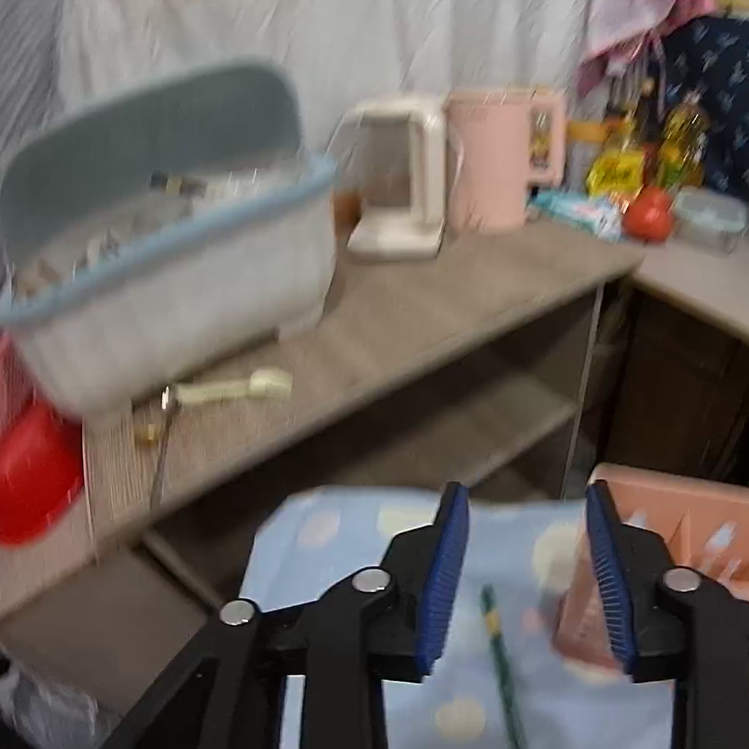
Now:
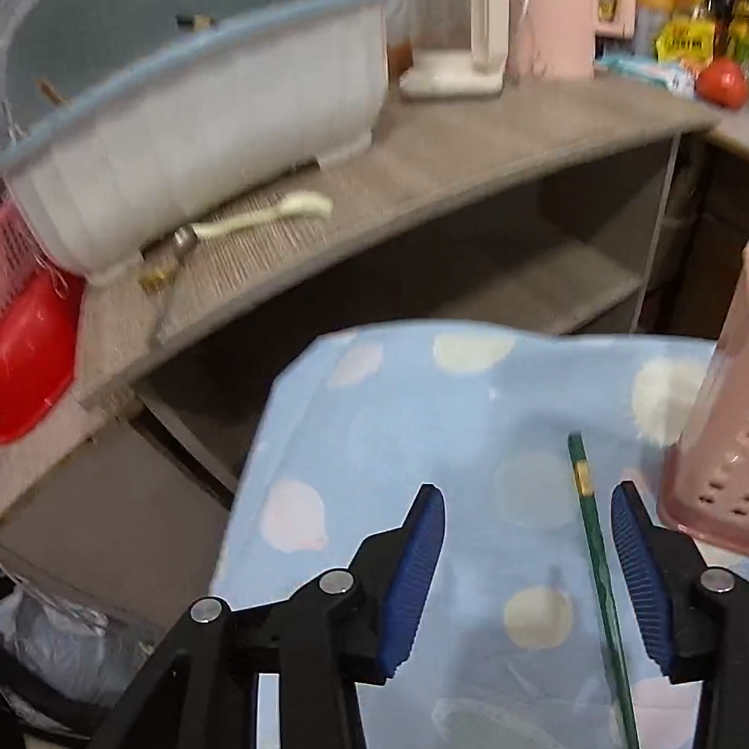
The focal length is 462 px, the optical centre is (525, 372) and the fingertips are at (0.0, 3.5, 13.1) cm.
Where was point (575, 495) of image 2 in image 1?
[486, 635]
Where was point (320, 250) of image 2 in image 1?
[284, 433]
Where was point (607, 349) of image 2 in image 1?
[513, 520]
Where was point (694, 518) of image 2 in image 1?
[577, 650]
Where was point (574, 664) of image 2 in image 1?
out of view
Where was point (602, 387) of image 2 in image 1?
[509, 551]
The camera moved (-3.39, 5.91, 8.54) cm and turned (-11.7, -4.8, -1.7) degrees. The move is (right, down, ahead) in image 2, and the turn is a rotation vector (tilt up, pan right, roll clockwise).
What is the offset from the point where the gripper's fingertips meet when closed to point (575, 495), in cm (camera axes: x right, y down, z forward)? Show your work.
In image 1: (486, 635)
Lens distortion: too large to triangulate
Depth: about 24.6 cm
Right of the camera: about 2.7 cm
Down from the camera: about 6.7 cm
From the fingertips = (right, down, depth) - fingertips = (2.7, 6.7, 24.6) - (0.0, 3.5, 13.1) = (2.7, 3.2, 11.5) cm
Between the fingers? no
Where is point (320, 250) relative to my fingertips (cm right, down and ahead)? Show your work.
In image 1: (284, 433)
Lens distortion: too large to triangulate
Depth: about 31.2 cm
Right of the camera: about -15.3 cm
Down from the camera: about -9.1 cm
From the fingertips = (right, down, depth) - fingertips = (-15.3, -9.1, 31.2) - (0.0, 3.5, 13.1) = (-15.3, -12.6, 18.1) cm
Between the fingers? no
